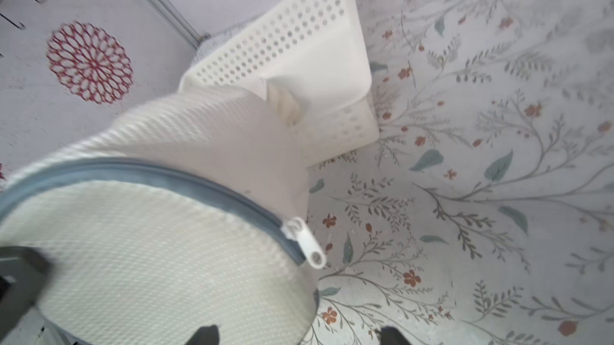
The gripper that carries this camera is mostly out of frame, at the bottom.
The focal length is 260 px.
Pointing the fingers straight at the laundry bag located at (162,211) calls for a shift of 59 millimeters to the left and 30 millimeters up.
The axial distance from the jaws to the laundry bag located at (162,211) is 36 millimeters.
